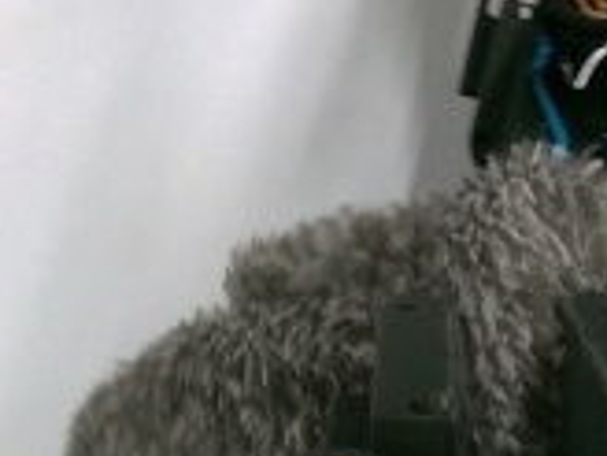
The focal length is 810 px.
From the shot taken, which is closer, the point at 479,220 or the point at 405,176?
the point at 479,220

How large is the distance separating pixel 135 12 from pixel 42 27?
0.082ft

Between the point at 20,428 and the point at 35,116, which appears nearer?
the point at 20,428

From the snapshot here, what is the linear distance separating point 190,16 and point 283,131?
0.045 meters

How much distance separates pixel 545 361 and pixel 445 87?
5.69 inches

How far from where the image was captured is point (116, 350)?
0.652ft

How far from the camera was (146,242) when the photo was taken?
21.0 centimetres

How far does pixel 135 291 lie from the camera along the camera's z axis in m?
0.205

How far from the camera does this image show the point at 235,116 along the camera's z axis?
0.736ft

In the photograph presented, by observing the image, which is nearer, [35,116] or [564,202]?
[564,202]

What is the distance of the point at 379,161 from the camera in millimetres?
216

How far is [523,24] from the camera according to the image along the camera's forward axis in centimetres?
16.3

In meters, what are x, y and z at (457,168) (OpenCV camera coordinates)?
(0.041, -0.016, 0.214)

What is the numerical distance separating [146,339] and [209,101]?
0.068 m

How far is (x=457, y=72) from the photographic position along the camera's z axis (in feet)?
0.743

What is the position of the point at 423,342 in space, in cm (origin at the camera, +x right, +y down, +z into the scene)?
(1.3, 1.3, 8.7)

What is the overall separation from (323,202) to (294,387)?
108 millimetres

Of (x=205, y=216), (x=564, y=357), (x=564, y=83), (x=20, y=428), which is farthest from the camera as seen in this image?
(x=205, y=216)

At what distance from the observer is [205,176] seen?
0.217 metres

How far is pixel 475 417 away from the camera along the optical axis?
0.089 m

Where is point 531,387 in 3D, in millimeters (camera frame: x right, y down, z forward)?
(26, 18, 90)

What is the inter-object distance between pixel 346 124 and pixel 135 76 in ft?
0.192

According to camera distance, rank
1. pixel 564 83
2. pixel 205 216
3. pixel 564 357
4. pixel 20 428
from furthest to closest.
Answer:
pixel 205 216, pixel 20 428, pixel 564 83, pixel 564 357
